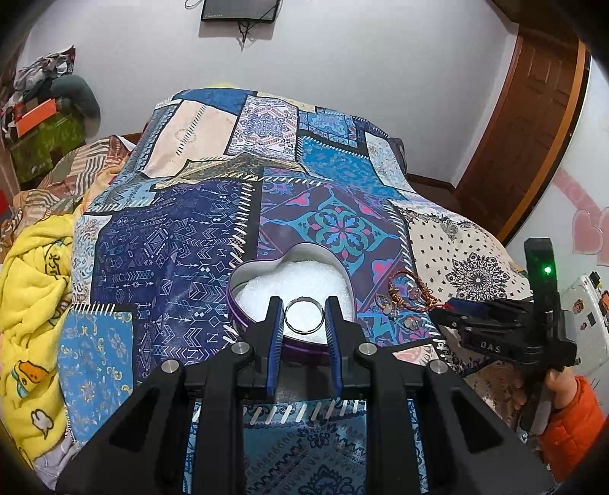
camera depth of the white wall located at (x=380, y=57) = 105.6 centimeters.
est. distance the patchwork cloth located at (x=213, y=236) to the white wall located at (x=380, y=57) = 154.3 centimeters.
depth of the spot at (x=264, y=75) = 107.5 centimeters.
spatial distance the spot at (x=163, y=171) to the spot at (x=429, y=180) = 212.3 centimeters.
